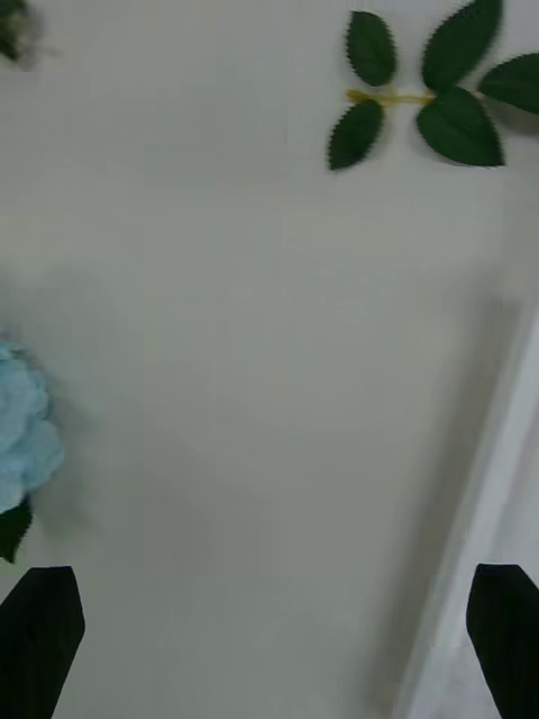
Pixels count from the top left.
The arm sets a ruler down so it separates the broad serrated leaf seen at (455, 48) from the blue flower seen at (28, 451). Which side of the ruler is the blue flower seen at (28, 451) on in the image, left or right?
left
Sweeping a ruler's edge bottom-to-top across the picture, which object does it meet first, the blue flower seen at (28, 451) or the broad serrated leaf seen at (455, 48)?
the blue flower
Split the photo with one vertical cut so the big leaf seen at (370, 46) and the broad serrated leaf seen at (455, 48) land in different parts: is the big leaf seen at (370, 46) in the right or left part?
left
Where, left or right, would the big leaf seen at (370, 46) be in a top-bottom flipped copy of the picture?
right
